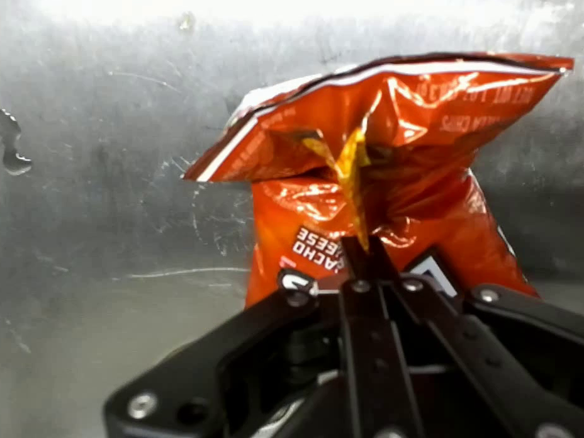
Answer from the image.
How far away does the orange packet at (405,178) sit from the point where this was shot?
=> around 15.3cm
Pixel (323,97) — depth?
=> around 13.7cm
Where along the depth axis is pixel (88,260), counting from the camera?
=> around 24.4cm
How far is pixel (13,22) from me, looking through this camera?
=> around 21.0cm
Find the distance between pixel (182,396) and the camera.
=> around 8.6cm
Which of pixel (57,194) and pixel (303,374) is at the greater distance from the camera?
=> pixel (57,194)
